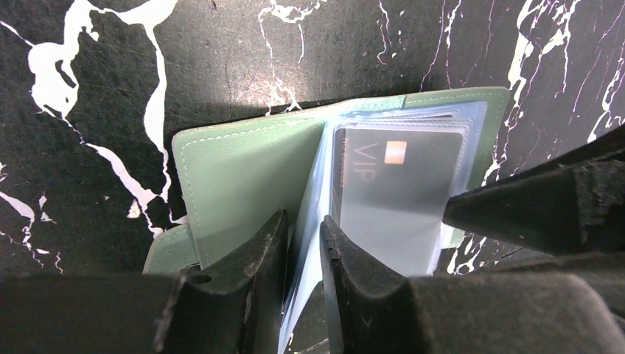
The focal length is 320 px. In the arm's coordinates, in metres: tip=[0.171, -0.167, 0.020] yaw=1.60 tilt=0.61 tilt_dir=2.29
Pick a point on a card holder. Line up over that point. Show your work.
Card holder: at (244, 158)
Going straight down, the gripper lands at: (300, 217)
Offset right in the image: about -0.022 m
Offset up in the image: about 0.033 m
Image right, in the arm's axes = (cos(yaw), sin(yaw)) = (cos(1.60), sin(1.60)) = (-0.029, 1.000)
Image up, in the arm's axes = (-sin(yaw), cos(yaw)) = (-1.000, -0.029)
Move = offset right * image right + offset up * image up = -0.022 * (-0.029, 1.000) + 0.033 * (-1.000, -0.029) = (-0.032, -0.023) m
Goal = tip + move = (0.171, -0.167) + (-0.032, -0.023) = (0.139, -0.190) m
Distance to move = sqrt((-0.032)^2 + (-0.023)^2) = 0.039 m
Lined up before the move (within 0.02 m)? 0.039 >= 0.02, so no
